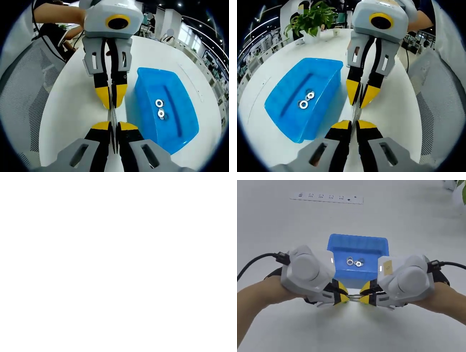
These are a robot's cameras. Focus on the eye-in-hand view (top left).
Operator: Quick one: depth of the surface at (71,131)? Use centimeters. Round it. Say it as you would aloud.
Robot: Eleven centimetres.
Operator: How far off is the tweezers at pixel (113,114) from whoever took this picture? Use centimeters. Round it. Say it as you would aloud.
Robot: Fourteen centimetres.
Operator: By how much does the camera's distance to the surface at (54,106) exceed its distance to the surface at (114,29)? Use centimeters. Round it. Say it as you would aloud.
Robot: Six centimetres.
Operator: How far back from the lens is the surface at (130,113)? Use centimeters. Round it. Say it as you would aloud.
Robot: Fourteen centimetres.
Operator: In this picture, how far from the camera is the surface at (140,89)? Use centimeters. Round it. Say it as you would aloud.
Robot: Fifteen centimetres.
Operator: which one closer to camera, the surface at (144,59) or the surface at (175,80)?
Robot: The surface at (175,80).
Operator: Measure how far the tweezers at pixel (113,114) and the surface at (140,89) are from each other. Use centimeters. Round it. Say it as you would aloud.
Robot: Seven centimetres.
